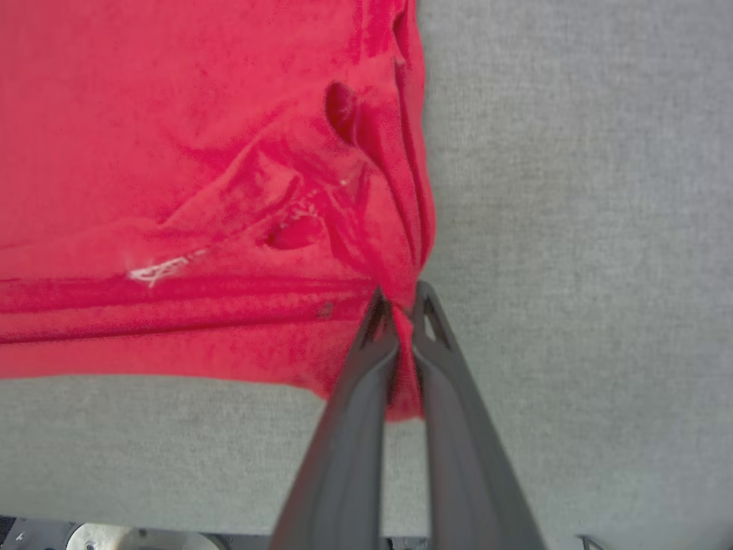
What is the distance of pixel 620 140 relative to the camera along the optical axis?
0.13 meters

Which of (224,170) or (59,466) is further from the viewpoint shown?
(59,466)

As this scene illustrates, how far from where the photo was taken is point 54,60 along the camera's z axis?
14.1 cm

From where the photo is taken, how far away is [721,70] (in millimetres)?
127

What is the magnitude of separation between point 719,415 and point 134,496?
24.5cm

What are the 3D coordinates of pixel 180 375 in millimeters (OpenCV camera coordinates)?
(-71, 38, 149)

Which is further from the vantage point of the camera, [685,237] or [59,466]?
[59,466]

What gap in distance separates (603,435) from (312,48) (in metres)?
0.19

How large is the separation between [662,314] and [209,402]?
0.595 feet

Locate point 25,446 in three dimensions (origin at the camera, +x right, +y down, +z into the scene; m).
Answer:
(-0.145, 0.073, 0.164)

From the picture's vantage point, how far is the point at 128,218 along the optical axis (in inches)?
5.63

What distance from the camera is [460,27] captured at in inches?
5.25

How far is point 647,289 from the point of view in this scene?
13.4 centimetres

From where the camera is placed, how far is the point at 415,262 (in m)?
0.13

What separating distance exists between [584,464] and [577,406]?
2.6cm

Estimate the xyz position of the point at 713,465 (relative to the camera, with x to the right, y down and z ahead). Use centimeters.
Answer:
(14.5, 8.0, 14.0)

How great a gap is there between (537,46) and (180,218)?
144 mm

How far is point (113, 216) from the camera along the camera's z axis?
5.69 inches

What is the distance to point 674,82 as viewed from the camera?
128 millimetres

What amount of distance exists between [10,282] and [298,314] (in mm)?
113
